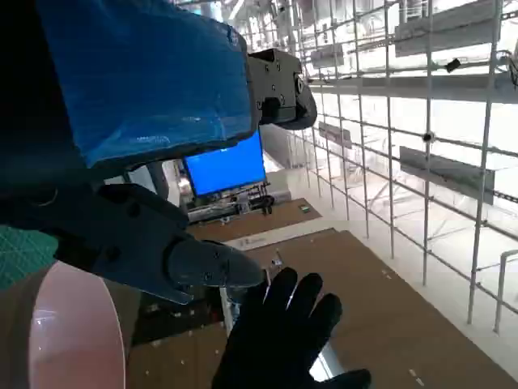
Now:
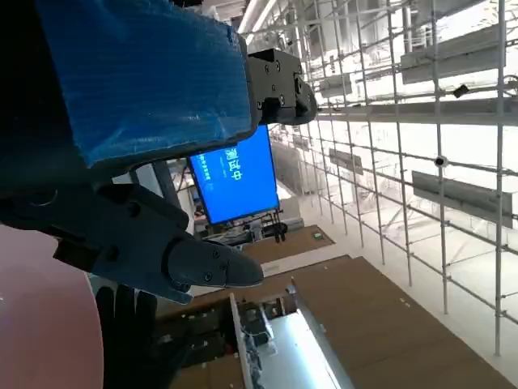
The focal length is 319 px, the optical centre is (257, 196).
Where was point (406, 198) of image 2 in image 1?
[393, 174]
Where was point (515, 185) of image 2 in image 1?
[499, 162]
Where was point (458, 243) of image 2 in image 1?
[440, 218]
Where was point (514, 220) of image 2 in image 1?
[495, 197]
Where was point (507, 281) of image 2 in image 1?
[484, 255]
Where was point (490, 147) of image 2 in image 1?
[477, 124]
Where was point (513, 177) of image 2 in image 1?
[497, 154]
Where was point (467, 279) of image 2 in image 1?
[446, 252]
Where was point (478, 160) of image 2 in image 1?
[465, 137]
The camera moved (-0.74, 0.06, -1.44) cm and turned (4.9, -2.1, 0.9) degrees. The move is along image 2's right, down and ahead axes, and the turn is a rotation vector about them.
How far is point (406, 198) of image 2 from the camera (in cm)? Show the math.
In image 1: (393, 174)
Lens distortion: small
With the camera's turn undone = (393, 174) rotated by (-4.9, 2.1, -0.9) degrees = (407, 199)
Disparity in x = 407 − 406 = 1 px, too small to triangulate
Estimated depth ≈ 358.0 cm
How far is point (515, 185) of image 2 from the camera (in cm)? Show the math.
In image 1: (499, 162)
Lens distortion: small
With the camera's turn undone = (499, 162) rotated by (-4.9, 2.1, -0.9) degrees = (516, 185)
Disparity in x = 516 − 515 = 1 px, too small to triangulate
Estimated depth ≈ 232.1 cm
